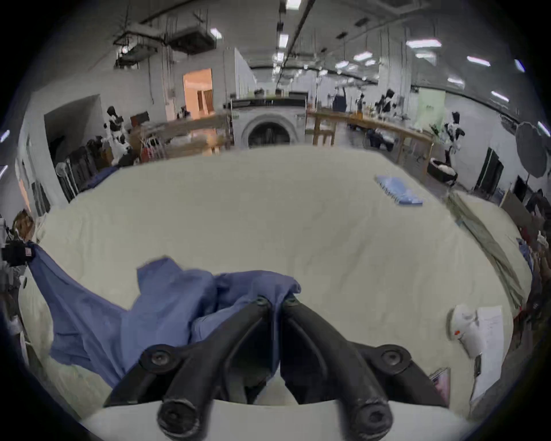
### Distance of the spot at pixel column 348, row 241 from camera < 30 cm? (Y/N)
N.

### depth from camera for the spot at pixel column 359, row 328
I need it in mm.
208

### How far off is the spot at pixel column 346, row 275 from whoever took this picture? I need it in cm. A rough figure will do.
30

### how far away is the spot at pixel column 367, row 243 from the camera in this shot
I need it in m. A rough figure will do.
0.36

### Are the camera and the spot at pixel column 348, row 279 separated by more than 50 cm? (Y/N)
N.

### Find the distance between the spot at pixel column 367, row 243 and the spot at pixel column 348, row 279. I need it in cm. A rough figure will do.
13

